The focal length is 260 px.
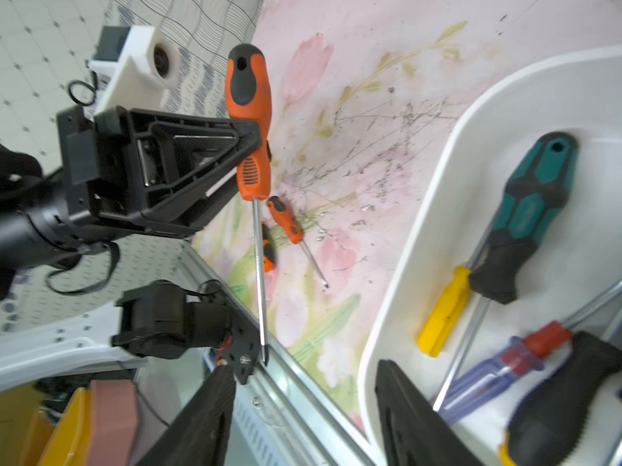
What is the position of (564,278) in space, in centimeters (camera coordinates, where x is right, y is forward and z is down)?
(16.2, 17.3, 2.7)

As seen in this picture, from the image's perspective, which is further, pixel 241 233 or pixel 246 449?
pixel 241 233

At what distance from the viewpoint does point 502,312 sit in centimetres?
19.3

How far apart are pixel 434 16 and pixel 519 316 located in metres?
0.286

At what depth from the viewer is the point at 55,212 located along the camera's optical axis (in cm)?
16.2

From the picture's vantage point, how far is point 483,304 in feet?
0.603

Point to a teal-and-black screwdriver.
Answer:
(530, 210)

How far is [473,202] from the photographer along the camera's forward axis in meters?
0.212

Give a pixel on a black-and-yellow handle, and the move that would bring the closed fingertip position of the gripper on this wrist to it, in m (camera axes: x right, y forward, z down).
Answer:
(562, 403), offset (0.140, 0.053, 0.038)

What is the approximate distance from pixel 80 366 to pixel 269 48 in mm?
590

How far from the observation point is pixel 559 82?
153 mm

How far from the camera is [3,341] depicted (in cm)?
30.2

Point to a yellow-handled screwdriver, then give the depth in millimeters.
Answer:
(443, 310), 203 millimeters

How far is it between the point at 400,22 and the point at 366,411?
1.224 feet

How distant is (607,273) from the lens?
0.161m

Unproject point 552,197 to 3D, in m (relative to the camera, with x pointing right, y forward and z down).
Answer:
(0.146, 0.163, -0.020)

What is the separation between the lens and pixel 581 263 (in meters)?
0.169

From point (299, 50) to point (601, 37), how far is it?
1.269 ft

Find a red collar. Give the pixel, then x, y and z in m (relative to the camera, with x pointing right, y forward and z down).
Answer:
[547, 340], at (0.141, 0.162, 0.060)

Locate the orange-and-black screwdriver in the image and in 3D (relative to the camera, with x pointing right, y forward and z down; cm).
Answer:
[248,80], at (-4.2, 16.9, -9.4)

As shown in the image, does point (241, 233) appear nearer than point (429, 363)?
No
